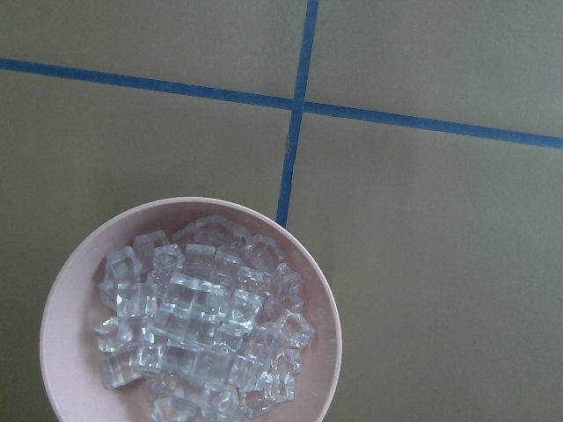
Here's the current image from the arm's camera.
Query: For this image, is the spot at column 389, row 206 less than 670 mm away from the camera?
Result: Yes
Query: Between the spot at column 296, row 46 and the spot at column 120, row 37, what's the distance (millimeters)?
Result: 160 mm
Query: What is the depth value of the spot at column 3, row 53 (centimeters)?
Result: 36.8 cm
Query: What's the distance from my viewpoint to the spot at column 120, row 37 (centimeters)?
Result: 36.9 cm
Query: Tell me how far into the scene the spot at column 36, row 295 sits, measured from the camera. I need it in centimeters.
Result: 36.7 cm
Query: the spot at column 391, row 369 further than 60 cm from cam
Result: No
